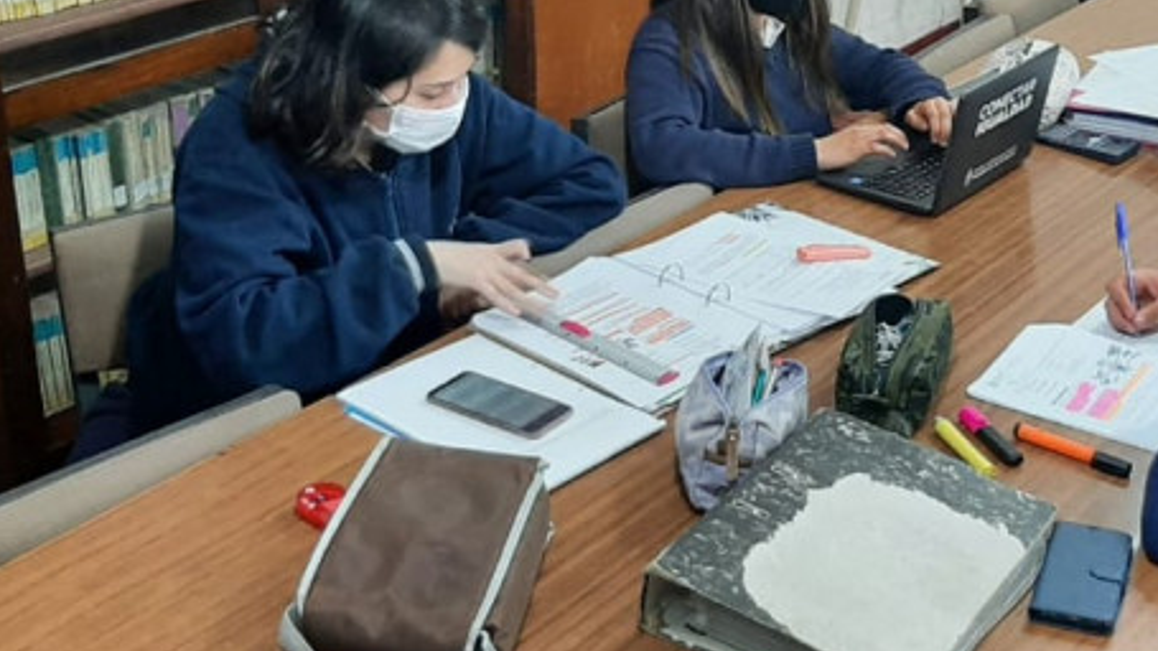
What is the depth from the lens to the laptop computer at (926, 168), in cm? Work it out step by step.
Opposite edges: (829, 188), (1057, 47)
Real size parallel to the image plane ≈ 38.1 cm
Size in the image = √((1057 - 829)² + (188 - 47)²) = 268 px
Focal length ≈ 1860 px
Depth = focal length × real size / size in the image = 1860 × 38.1 / 268 = 264.4 cm
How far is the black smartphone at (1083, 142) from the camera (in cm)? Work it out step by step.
Opposite edges: (1041, 129), (1137, 156)
Real size parallel to the image plane ≈ 15.3 cm
Size in the image = √((1137 - 1041)² + (156 - 129)²) = 100 px
Depth = focal length × real size / size in the image = 1860 × 15.3 / 100 = 284.6 cm
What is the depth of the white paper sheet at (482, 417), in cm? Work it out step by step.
Opposite edges: (337, 397), (661, 427)
Real size parallel to the image plane ≈ 34.9 cm
Size in the image = √((661 - 337)² + (427 - 397)²) = 325 px
Depth = focal length × real size / size in the image = 1860 × 34.9 / 325 = 199.7 cm
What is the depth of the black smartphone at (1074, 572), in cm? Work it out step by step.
Opposite edges: (1094, 525), (1072, 631)
Real size parallel to the image plane ≈ 10.2 cm
Size in the image = √((1094 - 1072)² + (631 - 525)²) = 108 px
Depth = focal length × real size / size in the image = 1860 × 10.2 / 108 = 175.7 cm
